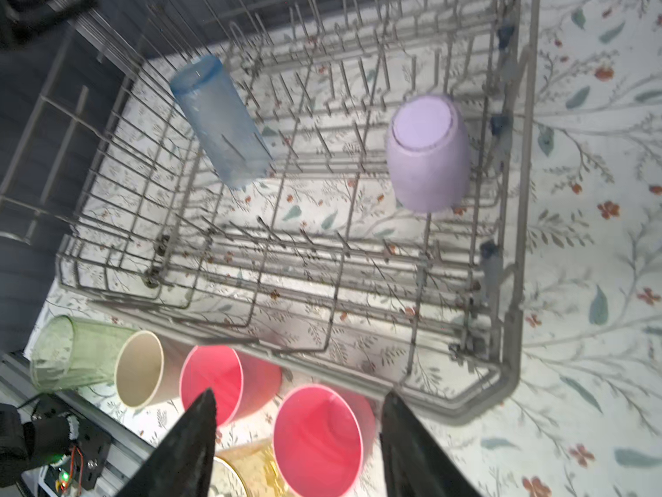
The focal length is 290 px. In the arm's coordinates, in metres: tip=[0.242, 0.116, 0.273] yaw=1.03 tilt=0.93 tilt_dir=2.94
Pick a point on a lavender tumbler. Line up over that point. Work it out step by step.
Lavender tumbler: at (428, 150)
Where the gripper would land: (400, 385)
Offset right in the image ≈ 0.057 m
Offset up in the image ≈ 0.158 m
Image right, in the arm's axes = (cos(yaw), sin(yaw)) = (cos(1.03), sin(1.03)) = (0.515, 0.857)
Image up, in the arm's axes = (-sin(yaw), cos(yaw)) = (-0.857, 0.515)
Move = offset right × image right + offset up × image up = 0.057 × (0.515, 0.857) + 0.158 × (-0.857, 0.515) = (-0.106, 0.130) m
New position = tip + move = (0.242, 0.116) + (-0.106, 0.130) = (0.136, 0.246) m
Distance to move = √((-0.106)² + 0.130²) = 0.168 m
Lined up before moving (within 0.02 m)? 0.168 ≥ 0.02, so no
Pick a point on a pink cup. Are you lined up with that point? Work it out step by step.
Pink cup: at (323, 435)
Where the gripper would land: (400, 385)
Offset right in the image ≈ -0.085 m
Offset up in the image ≈ -0.047 m
Image right, in the arm's axes = (cos(yaw), sin(yaw)) = (cos(1.03), sin(1.03)) = (0.515, 0.857)
Image up, in the arm's axes = (-sin(yaw), cos(yaw)) = (-0.857, 0.515)
Move = offset right × image right + offset up × image up = -0.085 × (0.515, 0.857) + (-0.047) × (-0.857, 0.515) = (-0.003, -0.097) m
New position = tip + move = (0.242, 0.116) + (-0.003, -0.097) = (0.239, 0.019) m
Distance to move = √((-0.003)² + (-0.097)²) = 0.097 m
Lined up (within 0.02 m)? 0.097 ≥ 0.02, so no
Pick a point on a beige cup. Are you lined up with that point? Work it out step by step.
Beige cup: at (151, 356)
Where the gripper would land: (400, 385)
Offset right in the image ≈ -0.297 m
Offset up in the image ≈ 0.027 m
Image right, in the arm's axes = (cos(yaw), sin(yaw)) = (cos(1.03), sin(1.03)) = (0.515, 0.857)
Image up, in the arm's axes = (-sin(yaw), cos(yaw)) = (-0.857, 0.515)
Move = offset right × image right + offset up × image up = -0.297 × (0.515, 0.857) + 0.027 × (-0.857, 0.515) = (-0.176, -0.241) m
New position = tip + move = (0.242, 0.116) + (-0.176, -0.241) = (0.066, -0.125) m
Distance to move = √((-0.176)² + (-0.241)²) = 0.298 m
Lined up (within 0.02 m)? 0.298 ≥ 0.02, so no
